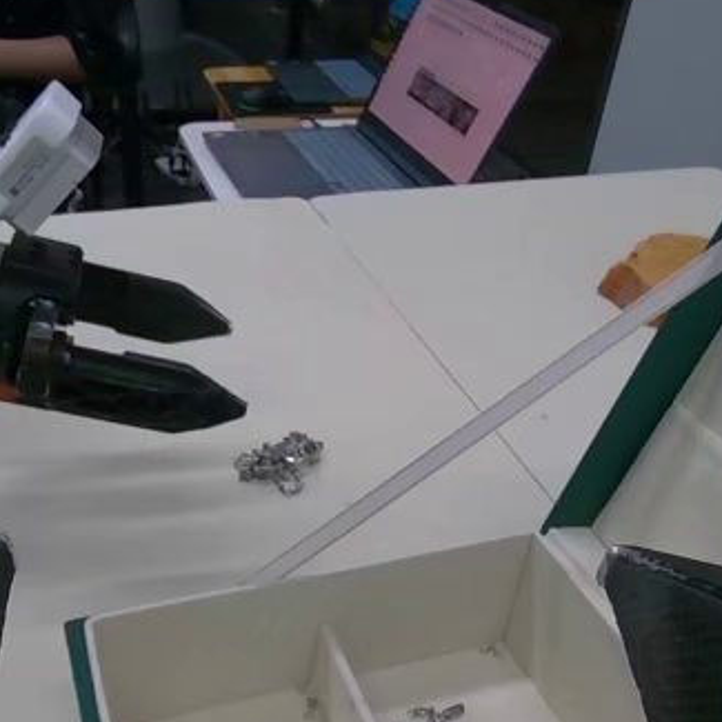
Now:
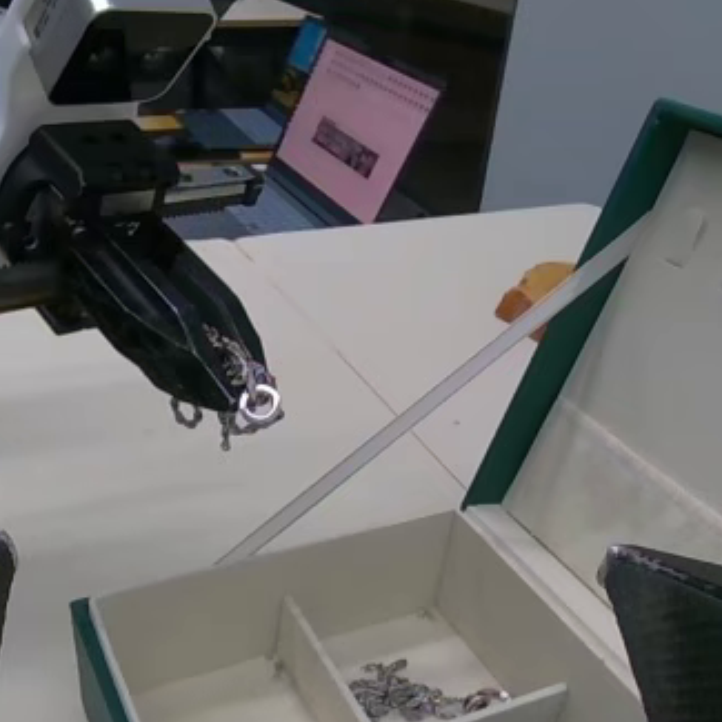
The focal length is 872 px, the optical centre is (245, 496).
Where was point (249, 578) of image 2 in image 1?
[279, 603]
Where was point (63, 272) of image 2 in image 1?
moved
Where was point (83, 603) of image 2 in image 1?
[78, 624]
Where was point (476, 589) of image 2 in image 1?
[554, 630]
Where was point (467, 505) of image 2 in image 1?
[549, 527]
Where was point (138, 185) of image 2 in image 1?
moved
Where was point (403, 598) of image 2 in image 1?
[464, 631]
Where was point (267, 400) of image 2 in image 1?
moved
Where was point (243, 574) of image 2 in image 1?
[271, 598]
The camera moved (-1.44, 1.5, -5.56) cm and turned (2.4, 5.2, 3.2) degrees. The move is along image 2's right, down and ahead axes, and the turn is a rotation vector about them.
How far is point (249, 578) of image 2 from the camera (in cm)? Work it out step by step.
Match in image 1: (279, 603)
Lens distortion: small
Without the rotation = (279, 603) rotated by (-2.4, -5.2, -3.2) degrees = (207, 640)
Shift in y = 640 - 578 = 62 px
Pixels from centre = 640 - 496 = 144 px
Depth = (focal length * move down - pixels from centre * move ahead) / shift = (872 * 1.5 - 144 * (-5.56)) / 62 = (1308 - (-800.64)) / 62 = 2108.64 / 62 = 34.0 cm
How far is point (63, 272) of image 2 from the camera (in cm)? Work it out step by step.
Match in image 1: it moved, so can't triangulate
Depth: about 26.4 cm
